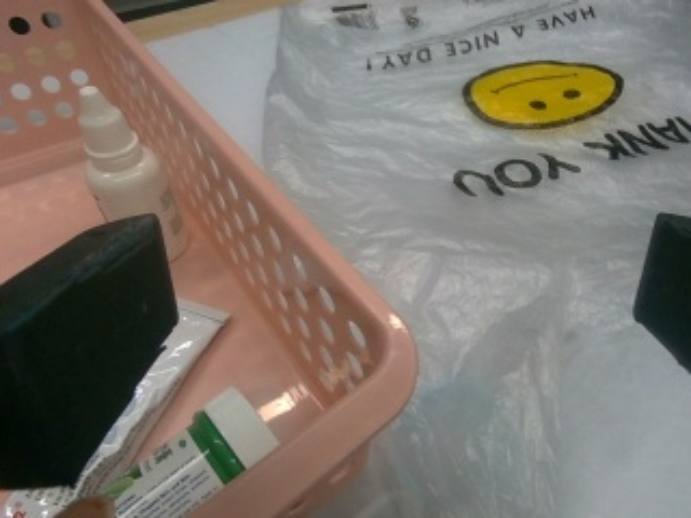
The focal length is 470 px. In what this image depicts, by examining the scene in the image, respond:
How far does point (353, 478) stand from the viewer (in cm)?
16.5

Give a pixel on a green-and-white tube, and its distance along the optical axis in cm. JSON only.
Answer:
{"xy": [195, 454], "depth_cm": 13.7}

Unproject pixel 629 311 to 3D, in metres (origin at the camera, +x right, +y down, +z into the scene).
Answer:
(0.134, 0.025, 0.210)

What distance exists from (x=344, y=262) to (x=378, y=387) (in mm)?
37

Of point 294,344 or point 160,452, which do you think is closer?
point 160,452

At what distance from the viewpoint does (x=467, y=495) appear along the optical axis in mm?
162

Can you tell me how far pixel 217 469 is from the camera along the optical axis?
135mm

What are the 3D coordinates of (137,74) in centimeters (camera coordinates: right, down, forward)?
(-9.5, -8.5, 22.2)

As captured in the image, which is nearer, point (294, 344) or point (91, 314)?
point (91, 314)

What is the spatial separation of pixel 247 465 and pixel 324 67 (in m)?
0.307

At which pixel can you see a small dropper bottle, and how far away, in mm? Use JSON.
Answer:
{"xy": [126, 171], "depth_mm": 199}

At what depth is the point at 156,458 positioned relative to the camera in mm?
140

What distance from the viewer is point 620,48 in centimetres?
37.4

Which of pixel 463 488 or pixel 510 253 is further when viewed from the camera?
pixel 510 253

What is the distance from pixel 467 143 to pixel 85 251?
0.859 ft

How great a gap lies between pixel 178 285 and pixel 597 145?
265mm

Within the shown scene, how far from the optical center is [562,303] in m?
0.215

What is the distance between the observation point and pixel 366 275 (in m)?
0.230

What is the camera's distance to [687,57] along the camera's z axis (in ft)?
1.176
